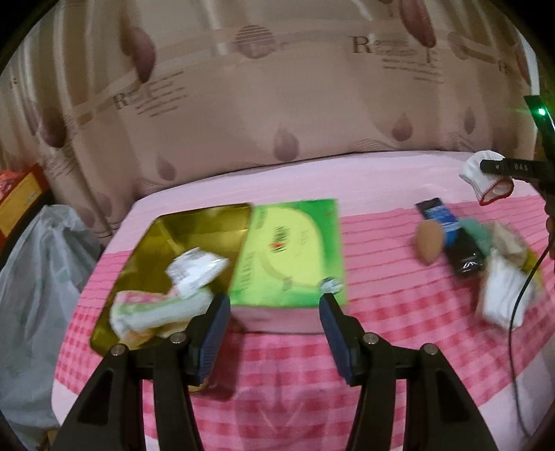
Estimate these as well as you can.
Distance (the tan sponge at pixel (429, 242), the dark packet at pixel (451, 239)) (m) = 0.05
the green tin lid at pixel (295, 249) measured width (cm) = 9
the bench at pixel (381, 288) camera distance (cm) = 20
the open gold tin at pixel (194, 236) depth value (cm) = 33
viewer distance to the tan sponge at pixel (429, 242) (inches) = 8
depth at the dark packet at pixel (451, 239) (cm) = 21
